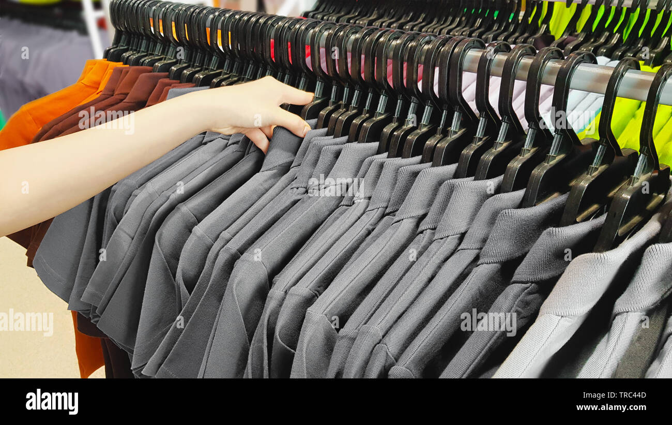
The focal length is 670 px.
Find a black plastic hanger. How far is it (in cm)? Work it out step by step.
Position in the image: (604, 160)
Opposite edges: (584, 220), (632, 58)
Size in the image = √((632 - 584)² + (220 - 58)²) = 169 px
Physical size ≈ 16.9 cm
Distance = focal length · physical size / size in the image = 670 · 16.9 / 169 = 67.0 cm
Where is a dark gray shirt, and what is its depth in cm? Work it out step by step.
Position in the image: (232, 252)
Opposite edges: (158, 375), (323, 139)
Size in the image = √((323 - 158)² + (375 - 139)²) = 288 px
Physical size ≈ 33.8 cm
Distance = focal length · physical size / size in the image = 670 · 33.8 / 288 = 78.6 cm
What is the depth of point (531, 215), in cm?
64.4
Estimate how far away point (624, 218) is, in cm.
62.4
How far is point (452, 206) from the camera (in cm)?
68.6
